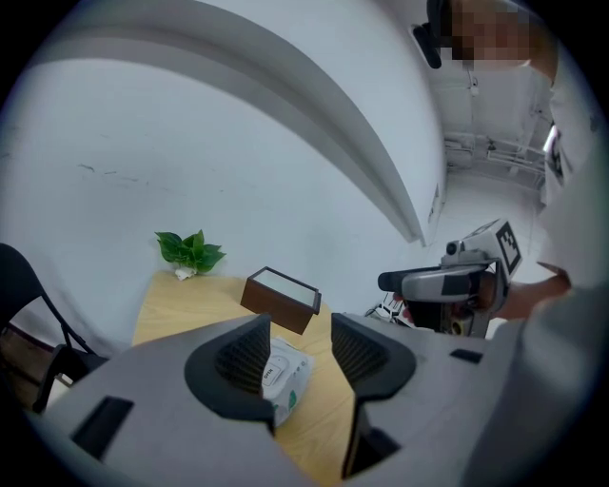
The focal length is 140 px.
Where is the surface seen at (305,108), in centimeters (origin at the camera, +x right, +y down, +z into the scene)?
(0.6, -52.7, 44.2)

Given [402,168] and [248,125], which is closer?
[248,125]

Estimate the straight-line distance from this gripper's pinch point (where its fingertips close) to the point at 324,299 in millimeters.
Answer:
911

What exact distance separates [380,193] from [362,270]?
61.7 centimetres

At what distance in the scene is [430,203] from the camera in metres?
1.403

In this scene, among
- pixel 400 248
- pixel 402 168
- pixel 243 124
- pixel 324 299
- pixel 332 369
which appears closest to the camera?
pixel 332 369

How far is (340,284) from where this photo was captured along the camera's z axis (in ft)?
3.252

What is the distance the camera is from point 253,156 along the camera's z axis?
418 mm

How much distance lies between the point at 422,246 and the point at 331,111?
8.649 ft

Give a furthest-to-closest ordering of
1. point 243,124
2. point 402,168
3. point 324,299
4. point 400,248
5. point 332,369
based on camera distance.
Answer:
point 400,248 > point 324,299 > point 402,168 > point 243,124 > point 332,369

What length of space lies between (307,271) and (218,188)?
0.557 meters

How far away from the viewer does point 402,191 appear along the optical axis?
0.859 meters

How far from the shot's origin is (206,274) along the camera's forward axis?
17.59 inches

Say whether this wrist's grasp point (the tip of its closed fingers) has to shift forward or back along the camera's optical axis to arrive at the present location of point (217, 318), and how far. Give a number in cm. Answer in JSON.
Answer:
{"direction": "forward", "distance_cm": 19.6}

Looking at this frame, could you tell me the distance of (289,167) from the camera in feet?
1.651

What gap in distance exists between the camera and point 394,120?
20.93 inches

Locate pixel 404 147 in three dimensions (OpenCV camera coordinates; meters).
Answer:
(0.599, -0.567, 0.660)

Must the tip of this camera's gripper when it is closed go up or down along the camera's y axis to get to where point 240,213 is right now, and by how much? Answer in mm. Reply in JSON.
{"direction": "up", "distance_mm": 153}

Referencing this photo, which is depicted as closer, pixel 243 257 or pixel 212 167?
pixel 212 167

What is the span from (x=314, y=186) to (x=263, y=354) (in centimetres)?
60.9

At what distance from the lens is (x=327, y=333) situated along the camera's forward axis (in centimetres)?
41.1

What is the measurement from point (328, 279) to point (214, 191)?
2.504ft

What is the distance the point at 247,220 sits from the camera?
19.08 inches

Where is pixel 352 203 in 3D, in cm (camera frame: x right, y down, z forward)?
(27.2, -22.5, 77.2)

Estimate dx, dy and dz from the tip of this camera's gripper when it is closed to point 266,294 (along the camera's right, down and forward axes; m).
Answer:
(-0.110, 0.087, 0.260)

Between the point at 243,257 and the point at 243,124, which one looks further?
the point at 243,257

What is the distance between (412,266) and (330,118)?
102.59 inches
